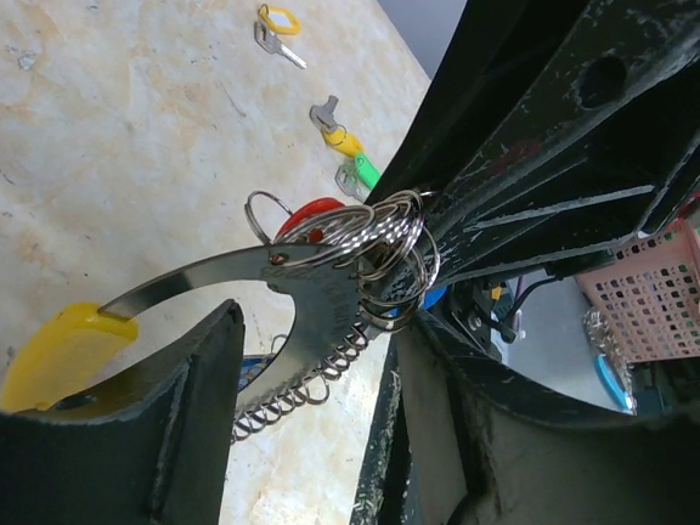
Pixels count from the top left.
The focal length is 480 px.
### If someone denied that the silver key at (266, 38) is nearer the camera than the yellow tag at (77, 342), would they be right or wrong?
right

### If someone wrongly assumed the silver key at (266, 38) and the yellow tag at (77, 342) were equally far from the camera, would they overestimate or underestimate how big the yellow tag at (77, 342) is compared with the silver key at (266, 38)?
overestimate

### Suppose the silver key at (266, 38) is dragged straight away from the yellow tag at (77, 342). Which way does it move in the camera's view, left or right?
right

